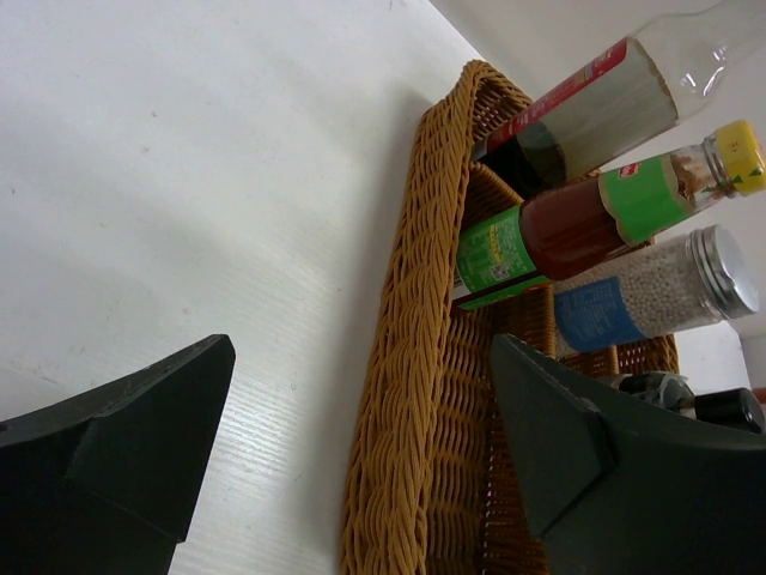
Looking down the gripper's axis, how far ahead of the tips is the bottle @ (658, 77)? About 18.4 cm along the axis.
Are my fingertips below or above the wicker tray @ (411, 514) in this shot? The fingertips appear above the wicker tray @ (411, 514) in the shot.
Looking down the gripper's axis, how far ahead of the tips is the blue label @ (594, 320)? About 10.7 cm along the axis.
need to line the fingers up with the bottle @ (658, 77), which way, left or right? Right for the bottle @ (658, 77).
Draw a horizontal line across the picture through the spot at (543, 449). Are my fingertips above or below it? In the picture, the fingertips are above the spot at (543, 449).
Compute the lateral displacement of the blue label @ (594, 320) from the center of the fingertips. Looks like 15.6 cm to the right.
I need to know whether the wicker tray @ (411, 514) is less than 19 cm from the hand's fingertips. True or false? True.
